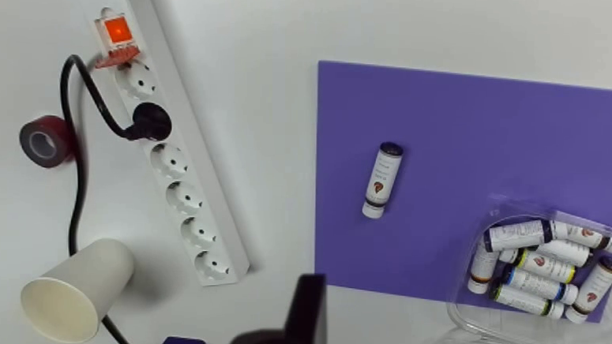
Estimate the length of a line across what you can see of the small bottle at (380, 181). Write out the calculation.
Actual span ≈ 8.3 cm
Endpoints: (370, 217), (393, 143)
Apparent span = sqrt((393 - 370)^2 + (217 - 143)^2) = 77 px
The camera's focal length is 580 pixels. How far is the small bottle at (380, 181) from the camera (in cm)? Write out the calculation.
Depth = focal length * actual span / apparent span = 580 * 8.3 / 77 = 62.5 cm
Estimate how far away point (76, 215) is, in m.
0.679
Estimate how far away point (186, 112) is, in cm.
58.5
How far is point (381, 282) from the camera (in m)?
0.667
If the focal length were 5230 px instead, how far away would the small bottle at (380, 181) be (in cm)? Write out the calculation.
Depth = focal length * actual span / apparent span = 5230 * 8.3 / 77 = 563.8 cm
